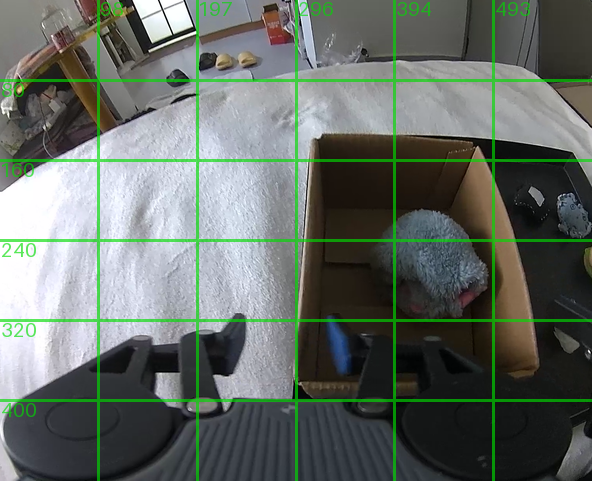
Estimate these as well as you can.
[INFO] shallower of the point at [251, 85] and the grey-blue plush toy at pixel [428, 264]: The grey-blue plush toy at pixel [428, 264].
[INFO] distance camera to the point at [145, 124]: 19.0 in.
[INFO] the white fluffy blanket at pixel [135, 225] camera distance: 13.7 in.
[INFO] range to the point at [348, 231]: 10.5 in.
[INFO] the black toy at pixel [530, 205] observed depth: 9.7 in.
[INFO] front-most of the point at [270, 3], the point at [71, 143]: The point at [71, 143].
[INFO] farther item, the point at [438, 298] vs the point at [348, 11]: The point at [348, 11].
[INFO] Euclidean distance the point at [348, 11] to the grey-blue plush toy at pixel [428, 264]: 53.0 in.
